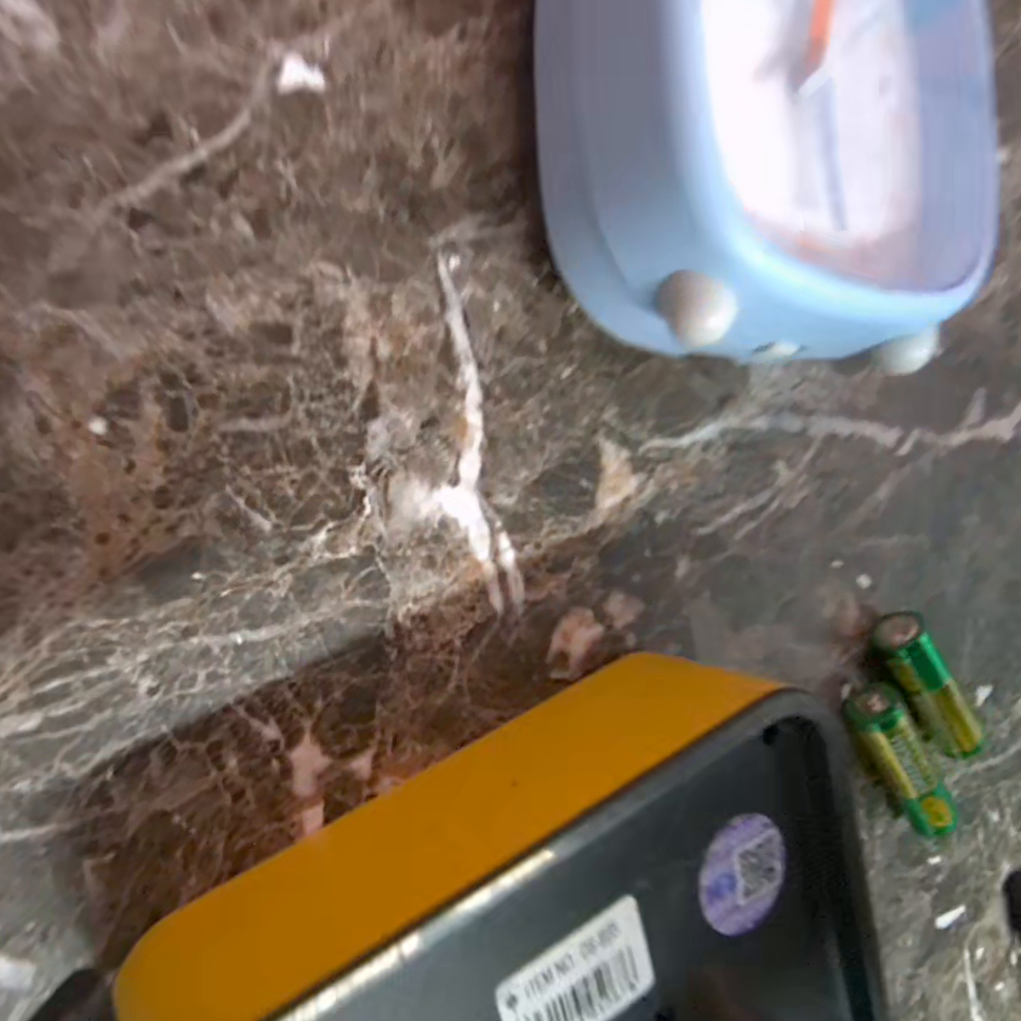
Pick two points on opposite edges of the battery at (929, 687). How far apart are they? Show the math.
Actual size ≈ 4.9 cm
Opposite edges: (887, 614), (969, 756)
Apparent size = √((969 - 887)² + (756 - 614)²) = 164 px
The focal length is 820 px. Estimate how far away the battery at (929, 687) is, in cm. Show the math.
Depth = focal length · actual size / apparent size = 820 · 4.9 / 164 = 24.5 cm
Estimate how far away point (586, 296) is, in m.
0.160
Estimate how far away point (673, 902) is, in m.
0.157
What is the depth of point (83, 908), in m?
0.145
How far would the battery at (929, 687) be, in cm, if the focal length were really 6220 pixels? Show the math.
Depth = focal length · actual size / apparent size = 6220 · 4.9 / 164 = 185.8 cm
